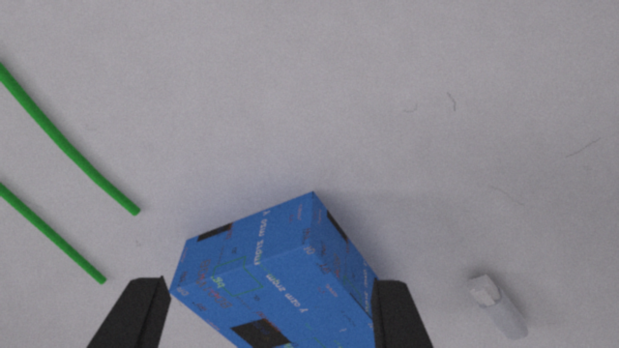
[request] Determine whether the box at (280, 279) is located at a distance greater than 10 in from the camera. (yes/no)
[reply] no
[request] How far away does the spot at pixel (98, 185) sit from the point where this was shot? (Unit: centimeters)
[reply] 21.3 cm
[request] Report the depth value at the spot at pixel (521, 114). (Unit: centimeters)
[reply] 18.0 cm
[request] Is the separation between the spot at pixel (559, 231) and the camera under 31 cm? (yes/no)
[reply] yes
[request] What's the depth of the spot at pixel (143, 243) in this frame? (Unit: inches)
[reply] 9.7 in
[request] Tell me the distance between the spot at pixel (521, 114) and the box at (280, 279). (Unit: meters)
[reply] 0.124 m
